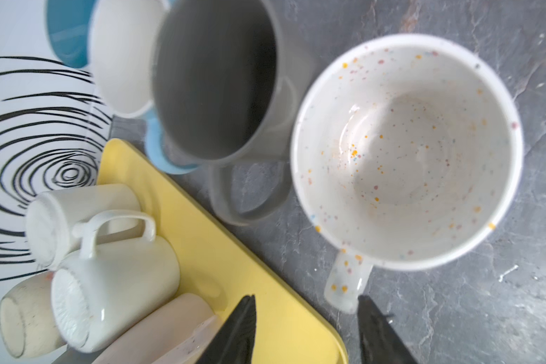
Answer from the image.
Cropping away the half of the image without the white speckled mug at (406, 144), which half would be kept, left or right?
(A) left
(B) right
(B)
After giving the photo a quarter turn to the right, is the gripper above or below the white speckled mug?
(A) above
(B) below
(A)
